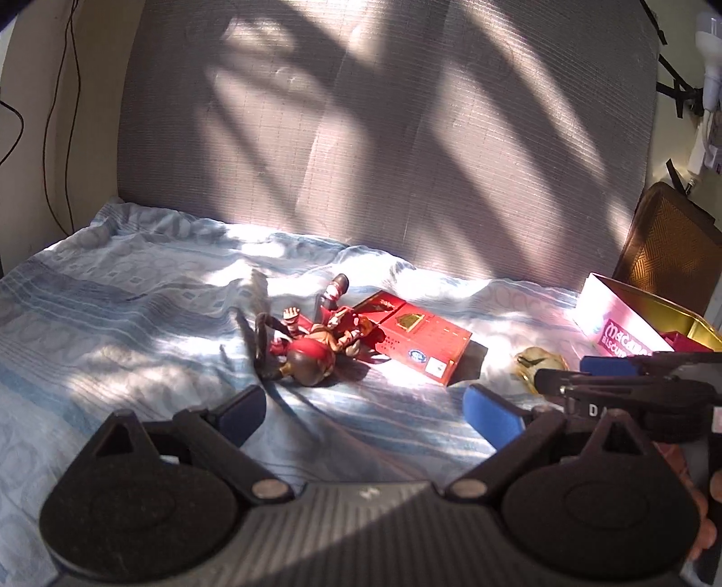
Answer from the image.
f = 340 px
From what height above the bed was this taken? 6 inches
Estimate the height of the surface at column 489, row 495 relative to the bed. 4 inches
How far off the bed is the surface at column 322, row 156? 5 inches
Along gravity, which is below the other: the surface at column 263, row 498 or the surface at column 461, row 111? the surface at column 263, row 498
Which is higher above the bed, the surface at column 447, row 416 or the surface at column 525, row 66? the surface at column 525, row 66
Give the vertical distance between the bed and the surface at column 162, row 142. 5 inches
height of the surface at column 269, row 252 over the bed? 0 inches
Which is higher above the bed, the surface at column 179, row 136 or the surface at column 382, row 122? the surface at column 382, row 122
